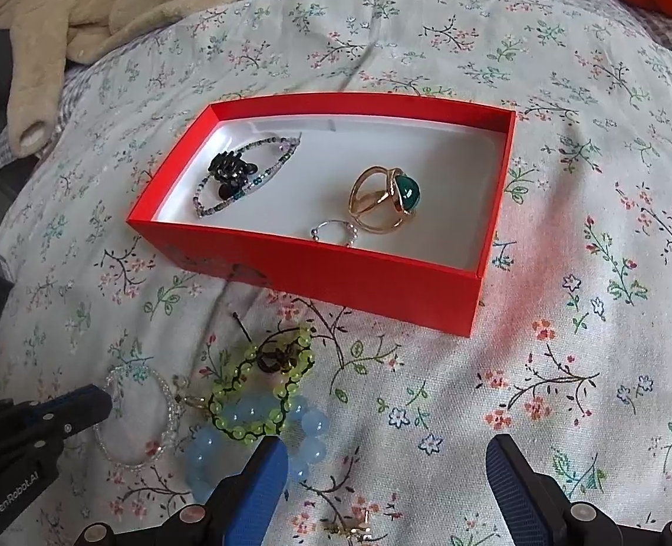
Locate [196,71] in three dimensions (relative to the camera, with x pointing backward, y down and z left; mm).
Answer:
(-401, -270, 188)

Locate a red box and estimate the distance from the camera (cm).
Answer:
(338, 275), 14.4 cm

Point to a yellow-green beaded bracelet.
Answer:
[263,388]

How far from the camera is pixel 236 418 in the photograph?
0.155 metres

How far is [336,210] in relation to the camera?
161mm

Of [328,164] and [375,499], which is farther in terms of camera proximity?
[328,164]

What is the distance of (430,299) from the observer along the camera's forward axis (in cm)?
13.2

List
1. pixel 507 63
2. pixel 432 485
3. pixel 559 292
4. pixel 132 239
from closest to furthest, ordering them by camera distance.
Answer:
pixel 432 485, pixel 559 292, pixel 132 239, pixel 507 63

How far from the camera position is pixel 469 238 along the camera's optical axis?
0.425 feet

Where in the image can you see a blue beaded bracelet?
(313,422)

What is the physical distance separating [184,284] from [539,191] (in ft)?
0.715

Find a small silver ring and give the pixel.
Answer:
(334, 230)

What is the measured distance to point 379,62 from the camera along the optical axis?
11.38 inches

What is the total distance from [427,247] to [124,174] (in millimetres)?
297

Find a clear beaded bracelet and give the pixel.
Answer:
[138,423]

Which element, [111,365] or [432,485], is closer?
[432,485]

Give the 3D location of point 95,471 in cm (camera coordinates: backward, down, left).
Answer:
(-16.5, 10.9, 15.5)

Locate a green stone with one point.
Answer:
(386, 198)

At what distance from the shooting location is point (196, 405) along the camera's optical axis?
175mm

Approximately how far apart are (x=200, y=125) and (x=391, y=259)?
0.164m

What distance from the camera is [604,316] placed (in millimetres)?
141

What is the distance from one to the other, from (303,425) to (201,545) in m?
0.090

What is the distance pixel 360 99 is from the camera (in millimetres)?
171
